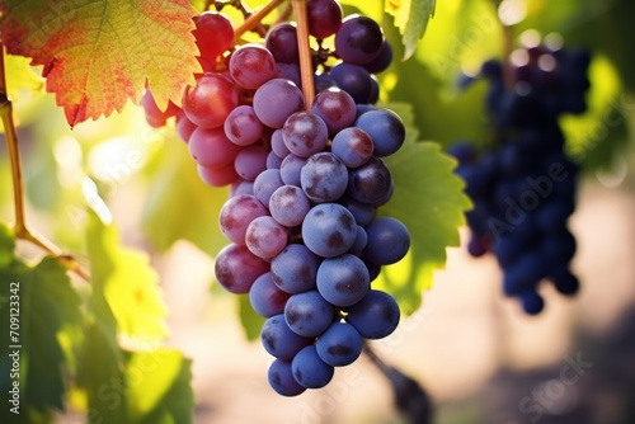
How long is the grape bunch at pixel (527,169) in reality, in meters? 0.14 metres
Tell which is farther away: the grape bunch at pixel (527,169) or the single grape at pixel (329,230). the grape bunch
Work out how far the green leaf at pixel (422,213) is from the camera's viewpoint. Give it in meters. 0.37 metres
